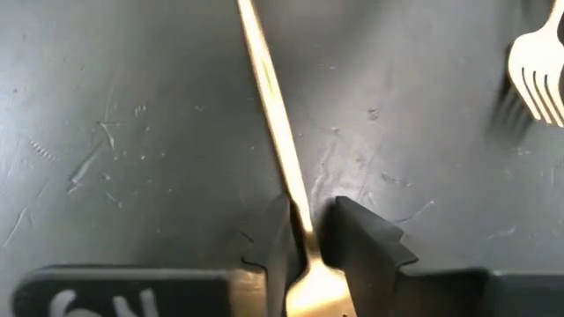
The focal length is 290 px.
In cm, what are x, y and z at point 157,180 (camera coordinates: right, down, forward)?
(-4.2, 0.7, 9.2)

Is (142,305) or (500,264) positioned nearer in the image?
(142,305)

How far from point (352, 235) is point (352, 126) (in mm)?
38

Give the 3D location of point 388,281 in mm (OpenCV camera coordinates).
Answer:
(23, 27, 63)

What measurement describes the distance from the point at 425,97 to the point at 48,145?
5.12 inches

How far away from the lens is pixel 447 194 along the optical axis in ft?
0.323

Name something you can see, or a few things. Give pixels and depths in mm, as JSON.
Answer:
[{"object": "gold fork", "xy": [281, 132], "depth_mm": 98}]

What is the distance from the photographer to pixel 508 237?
0.096 meters

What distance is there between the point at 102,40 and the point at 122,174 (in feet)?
0.157

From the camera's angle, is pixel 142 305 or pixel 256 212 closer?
pixel 142 305

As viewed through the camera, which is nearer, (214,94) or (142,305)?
(142,305)

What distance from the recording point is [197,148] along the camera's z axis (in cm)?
9.5

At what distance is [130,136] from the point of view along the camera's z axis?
9.4 cm

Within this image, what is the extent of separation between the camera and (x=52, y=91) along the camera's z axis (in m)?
0.094

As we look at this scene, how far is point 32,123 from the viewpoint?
0.302 feet

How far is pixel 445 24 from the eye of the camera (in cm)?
11.0

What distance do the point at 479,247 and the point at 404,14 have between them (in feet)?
0.292

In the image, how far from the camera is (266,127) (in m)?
0.098
